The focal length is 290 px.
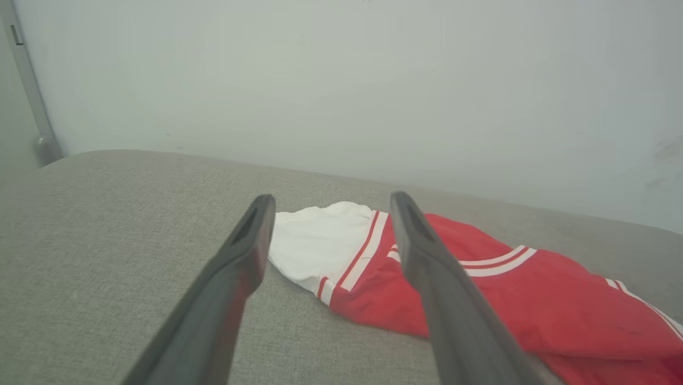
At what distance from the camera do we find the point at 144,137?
2.105ft

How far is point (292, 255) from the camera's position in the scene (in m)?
0.27

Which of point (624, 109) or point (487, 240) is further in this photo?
point (624, 109)

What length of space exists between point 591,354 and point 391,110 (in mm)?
479

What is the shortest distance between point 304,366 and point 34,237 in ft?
0.89

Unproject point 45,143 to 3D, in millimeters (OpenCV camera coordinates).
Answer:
(-658, -107, 625)

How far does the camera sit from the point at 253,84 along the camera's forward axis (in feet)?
1.86

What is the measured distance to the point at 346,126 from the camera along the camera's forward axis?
0.60 metres

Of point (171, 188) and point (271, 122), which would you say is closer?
point (171, 188)

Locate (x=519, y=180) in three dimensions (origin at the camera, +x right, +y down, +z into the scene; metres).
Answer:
(0.406, -0.028, 0.654)

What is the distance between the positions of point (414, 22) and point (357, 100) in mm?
169

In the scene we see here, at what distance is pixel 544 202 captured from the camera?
68.4cm

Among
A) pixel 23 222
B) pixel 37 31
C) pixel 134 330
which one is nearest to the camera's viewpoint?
pixel 134 330

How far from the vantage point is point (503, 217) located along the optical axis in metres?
0.41

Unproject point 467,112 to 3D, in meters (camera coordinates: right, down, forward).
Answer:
(0.254, -0.163, 0.577)

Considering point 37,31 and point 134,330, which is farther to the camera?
point 37,31

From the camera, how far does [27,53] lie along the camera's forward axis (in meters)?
0.55

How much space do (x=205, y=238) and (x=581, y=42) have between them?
2.282 ft

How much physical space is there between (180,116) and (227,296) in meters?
0.65

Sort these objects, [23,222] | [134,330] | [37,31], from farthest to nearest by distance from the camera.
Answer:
[37,31] > [23,222] > [134,330]

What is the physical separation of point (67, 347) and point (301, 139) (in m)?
0.49

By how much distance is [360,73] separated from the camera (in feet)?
1.80

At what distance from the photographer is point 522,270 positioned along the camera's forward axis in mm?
267
